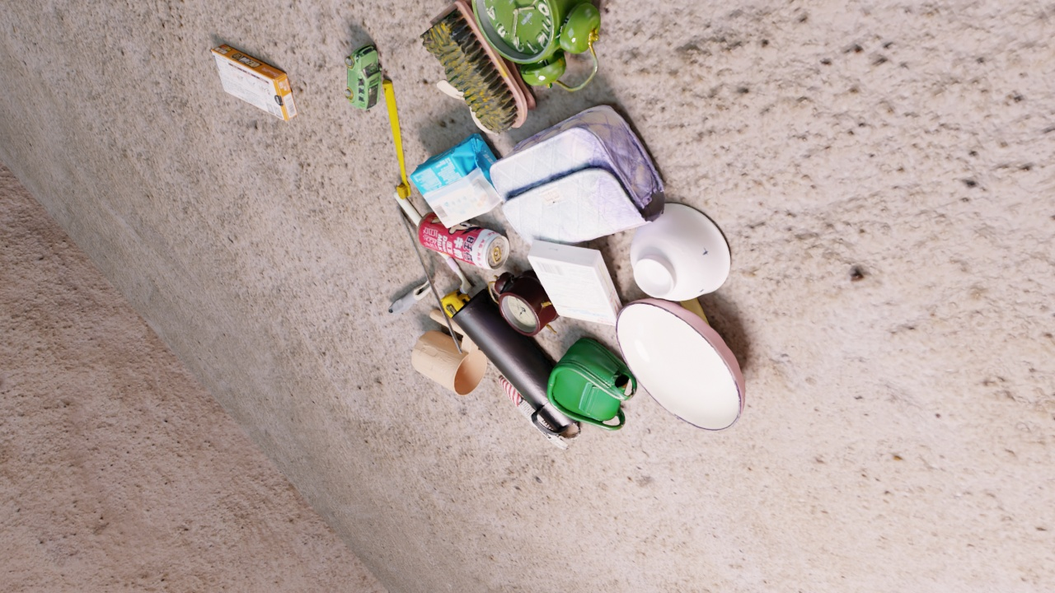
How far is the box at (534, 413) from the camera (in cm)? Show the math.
Opposite edges: (498, 379), (580, 431)
Physical size ≈ 15.6 cm
Apparent size = sqrt((580 - 498)^2 + (431 - 379)^2) = 97 px
Focal length ≈ 760 px
Depth = focal length * physical size / apparent size = 760 * 15.6 / 97 = 122.2 cm
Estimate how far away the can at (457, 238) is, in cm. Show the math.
Opposite edges: (417, 226), (508, 256)
Physical size ≈ 13.5 cm
Apparent size = sqrt((508 - 417)^2 + (256 - 226)^2) = 96 px
Depth = focal length * physical size / apparent size = 760 * 13.5 / 96 = 106.9 cm
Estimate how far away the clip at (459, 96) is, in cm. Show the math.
Opposite edges: (439, 80), (494, 133)
Physical size ≈ 8.9 cm
Apparent size = sqrt((494 - 439)^2 + (133 - 80)^2) = 76 px
Depth = focal length * physical size / apparent size = 760 * 8.9 / 76 = 89.0 cm
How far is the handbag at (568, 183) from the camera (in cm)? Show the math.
Opposite edges: (505, 218), (646, 150)
Physical size ≈ 17.6 cm
Apparent size = sqrt((646 - 505)^2 + (218 - 150)^2) = 157 px
Depth = focal length * physical size / apparent size = 760 * 17.6 / 157 = 85.2 cm
